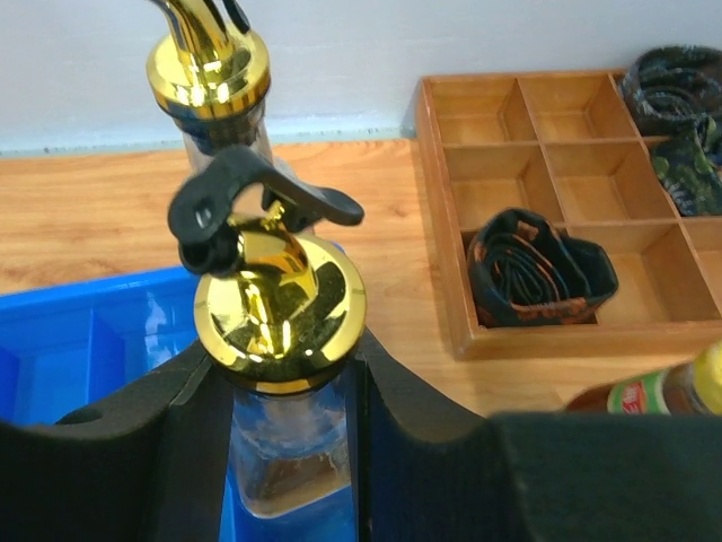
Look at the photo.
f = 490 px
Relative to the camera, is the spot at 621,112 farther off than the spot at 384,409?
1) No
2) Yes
2) Yes
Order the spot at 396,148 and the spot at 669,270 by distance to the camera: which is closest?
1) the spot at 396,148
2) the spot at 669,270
2) the spot at 669,270
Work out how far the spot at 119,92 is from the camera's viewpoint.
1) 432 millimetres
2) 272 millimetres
1) 432 millimetres
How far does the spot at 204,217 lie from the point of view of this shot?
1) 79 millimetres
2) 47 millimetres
1) 79 millimetres
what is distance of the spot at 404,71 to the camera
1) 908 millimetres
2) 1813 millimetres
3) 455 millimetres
3) 455 millimetres
